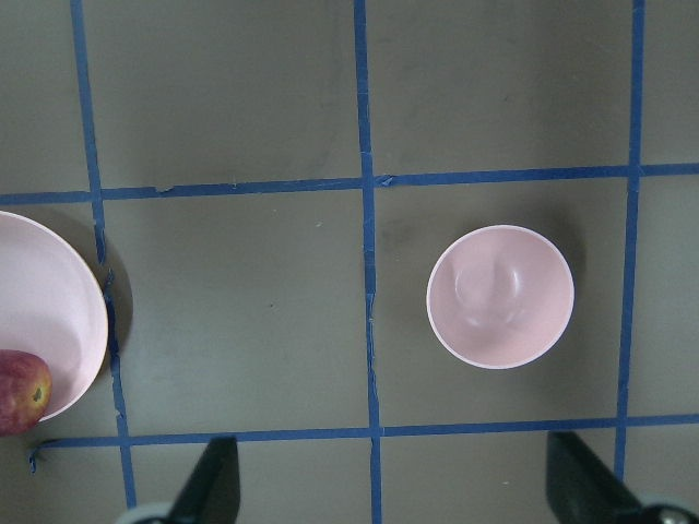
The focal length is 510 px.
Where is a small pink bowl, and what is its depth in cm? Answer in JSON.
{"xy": [500, 292], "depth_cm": 45.6}
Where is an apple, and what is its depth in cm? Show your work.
Location: (25, 376)
Opposite edges: (26, 353), (26, 430)
Span in pixels = 430 - 353 = 77 px
Physical span ≈ 6.4 cm
Depth = focal length · physical span / span in pixels = 510 · 6.4 / 77 = 42.4 cm
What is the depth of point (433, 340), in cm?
46.9
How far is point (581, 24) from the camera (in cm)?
42.2
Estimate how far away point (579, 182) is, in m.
0.444
